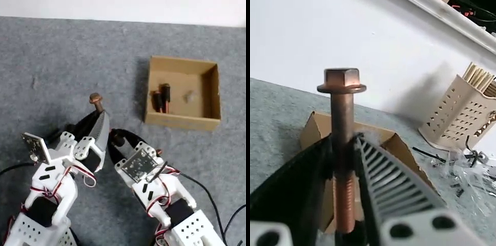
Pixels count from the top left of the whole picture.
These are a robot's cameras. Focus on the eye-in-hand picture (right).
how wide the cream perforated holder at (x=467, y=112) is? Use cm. 19.1 centimetres or so.
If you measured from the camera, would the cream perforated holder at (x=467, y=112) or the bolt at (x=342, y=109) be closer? I'd say the bolt.
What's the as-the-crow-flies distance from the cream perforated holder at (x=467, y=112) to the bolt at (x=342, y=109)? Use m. It comes to 0.526 metres.
